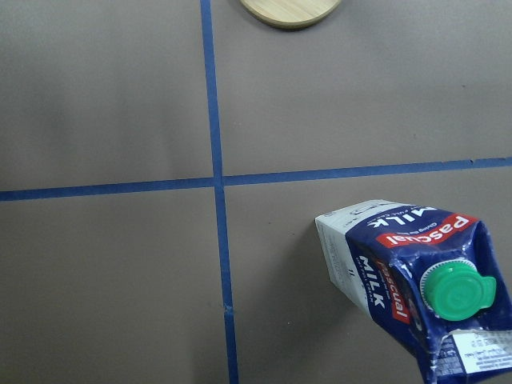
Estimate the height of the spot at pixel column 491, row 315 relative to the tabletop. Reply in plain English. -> The spot at pixel column 491, row 315 is 18.5 cm above the tabletop.
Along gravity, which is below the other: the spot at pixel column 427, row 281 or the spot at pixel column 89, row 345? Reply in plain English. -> The one that's lower is the spot at pixel column 89, row 345.
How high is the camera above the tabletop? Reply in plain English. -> The lens's height over the tabletop is 37.8 cm.
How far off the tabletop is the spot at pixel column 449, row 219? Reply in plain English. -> Measured up from the tabletop, the spot at pixel column 449, row 219 is at 15.6 cm.
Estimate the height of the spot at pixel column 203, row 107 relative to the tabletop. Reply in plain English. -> Relative to the tabletop, the height of the spot at pixel column 203, row 107 is 0.0 cm.
